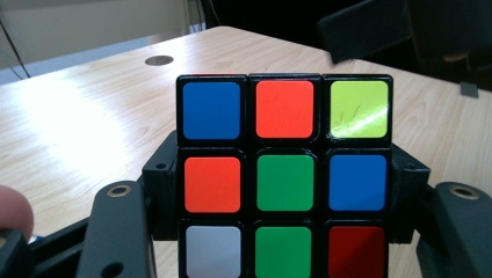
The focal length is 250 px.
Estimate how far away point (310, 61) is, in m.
0.451
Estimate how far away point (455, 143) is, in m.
0.273
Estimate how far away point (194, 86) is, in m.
0.069
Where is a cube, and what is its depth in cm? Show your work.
Location: (284, 174)
Edges: (257, 183), (313, 183)
Span in the image = 313 − 257 = 56 px
True span ≈ 1.5 cm
Distance = focal length × true span ÷ span in the image = 250 × 1.5 ÷ 56 = 6.7 cm
